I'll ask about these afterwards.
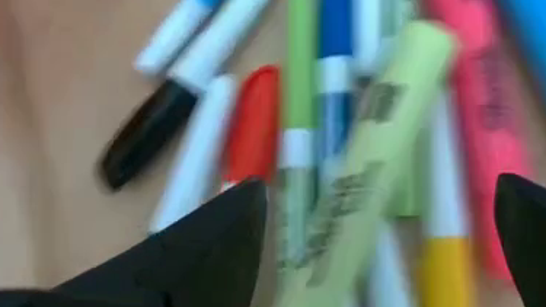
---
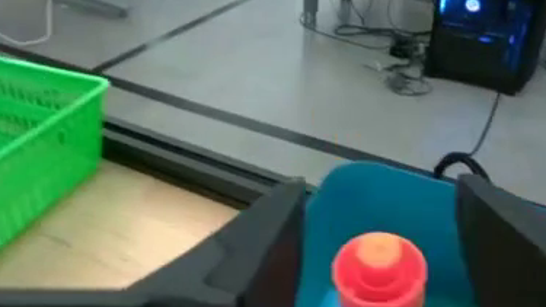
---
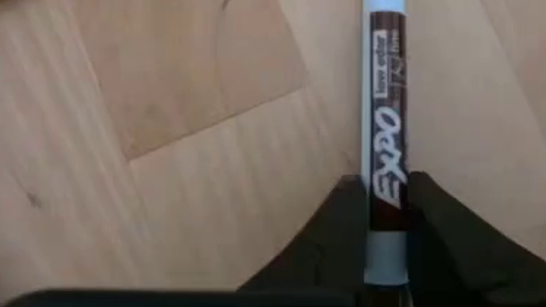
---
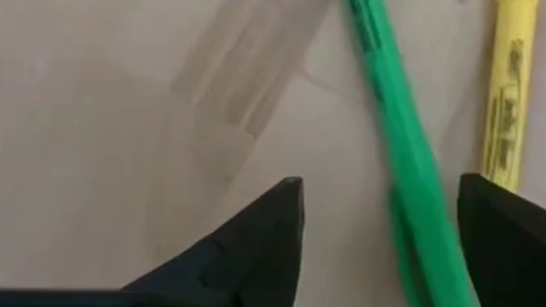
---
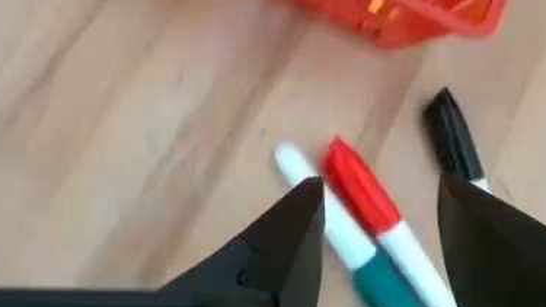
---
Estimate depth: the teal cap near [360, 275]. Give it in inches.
6.7
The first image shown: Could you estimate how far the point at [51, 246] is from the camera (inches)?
6.0
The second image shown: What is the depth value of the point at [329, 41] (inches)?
98.3
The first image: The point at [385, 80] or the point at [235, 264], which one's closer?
point at [235, 264]
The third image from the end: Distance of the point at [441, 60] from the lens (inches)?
3.6
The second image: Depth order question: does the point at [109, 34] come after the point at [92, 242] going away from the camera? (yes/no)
yes
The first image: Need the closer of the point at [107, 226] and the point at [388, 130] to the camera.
point at [388, 130]
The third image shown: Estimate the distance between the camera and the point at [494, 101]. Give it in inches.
3.6
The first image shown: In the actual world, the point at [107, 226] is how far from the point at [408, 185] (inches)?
3.6
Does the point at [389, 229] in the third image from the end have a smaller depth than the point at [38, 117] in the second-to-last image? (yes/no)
yes
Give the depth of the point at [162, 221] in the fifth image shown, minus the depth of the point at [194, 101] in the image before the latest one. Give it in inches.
1.7
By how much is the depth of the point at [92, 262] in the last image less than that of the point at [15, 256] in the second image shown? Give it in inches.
3.3
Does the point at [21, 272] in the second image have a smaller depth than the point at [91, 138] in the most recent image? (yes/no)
no
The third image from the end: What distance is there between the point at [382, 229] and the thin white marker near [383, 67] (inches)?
1.3
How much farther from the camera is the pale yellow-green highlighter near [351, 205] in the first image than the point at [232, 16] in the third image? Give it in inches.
1.1
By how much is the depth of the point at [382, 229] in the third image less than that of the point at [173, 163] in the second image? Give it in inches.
7.8
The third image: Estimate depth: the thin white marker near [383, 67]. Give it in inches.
3.6
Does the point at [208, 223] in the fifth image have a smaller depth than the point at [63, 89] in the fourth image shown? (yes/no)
no
